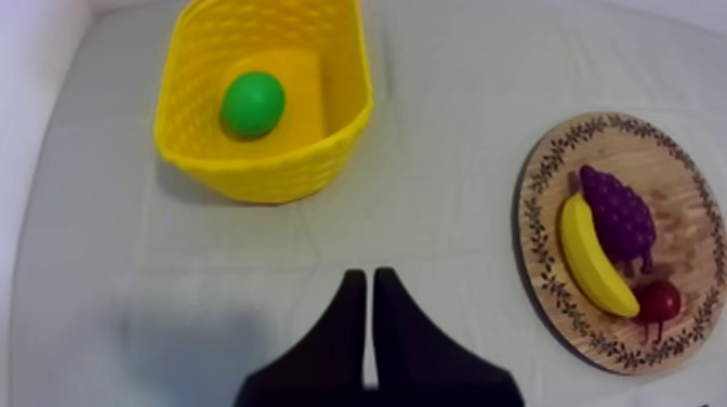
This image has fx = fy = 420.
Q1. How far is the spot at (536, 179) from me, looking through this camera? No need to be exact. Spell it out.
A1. seventeen inches

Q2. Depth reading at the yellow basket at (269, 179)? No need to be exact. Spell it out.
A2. fourteen inches

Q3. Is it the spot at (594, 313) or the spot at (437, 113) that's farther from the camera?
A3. the spot at (437, 113)

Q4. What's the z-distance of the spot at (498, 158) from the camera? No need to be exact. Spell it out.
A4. eighteen inches

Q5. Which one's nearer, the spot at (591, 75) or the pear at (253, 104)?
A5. the pear at (253, 104)

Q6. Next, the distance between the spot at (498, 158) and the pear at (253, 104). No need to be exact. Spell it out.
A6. eleven inches

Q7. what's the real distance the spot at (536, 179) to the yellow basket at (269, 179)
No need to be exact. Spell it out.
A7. eleven inches

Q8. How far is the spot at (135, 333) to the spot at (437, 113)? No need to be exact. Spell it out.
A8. sixteen inches

